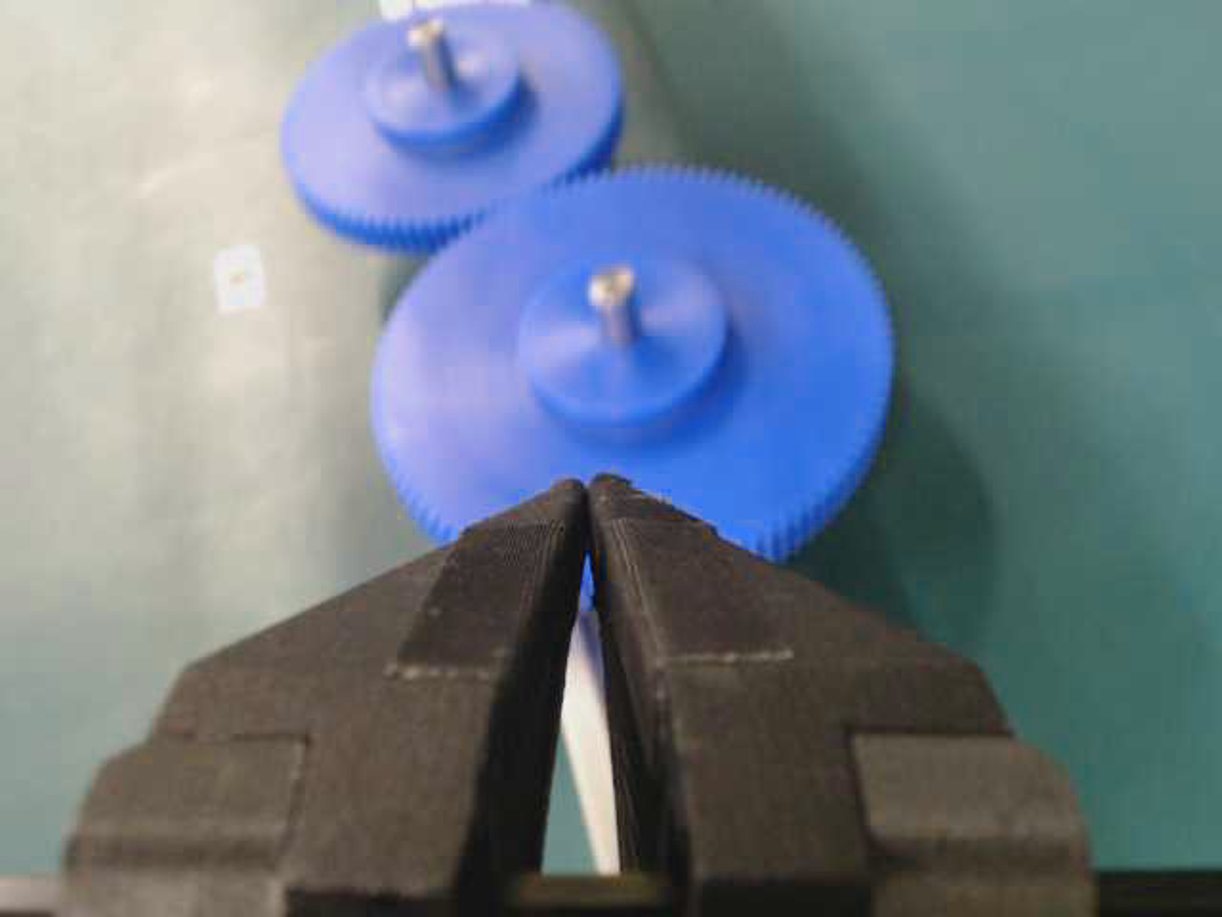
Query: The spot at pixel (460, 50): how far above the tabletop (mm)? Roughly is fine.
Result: 62 millimetres
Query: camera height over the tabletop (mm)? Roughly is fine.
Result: 326 millimetres
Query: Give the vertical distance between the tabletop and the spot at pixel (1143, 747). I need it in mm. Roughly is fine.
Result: 0 millimetres
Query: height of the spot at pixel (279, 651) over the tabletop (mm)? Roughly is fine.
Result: 263 millimetres
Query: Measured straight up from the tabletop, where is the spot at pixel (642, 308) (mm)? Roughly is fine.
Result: 61 millimetres
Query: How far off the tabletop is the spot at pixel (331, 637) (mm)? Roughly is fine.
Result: 260 millimetres
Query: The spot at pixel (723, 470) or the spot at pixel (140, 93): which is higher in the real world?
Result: The spot at pixel (723, 470)
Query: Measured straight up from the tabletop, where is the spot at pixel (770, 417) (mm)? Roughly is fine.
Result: 51 millimetres
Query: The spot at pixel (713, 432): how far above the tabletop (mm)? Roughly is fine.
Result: 51 millimetres
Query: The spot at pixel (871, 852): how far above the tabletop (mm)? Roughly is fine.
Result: 267 millimetres
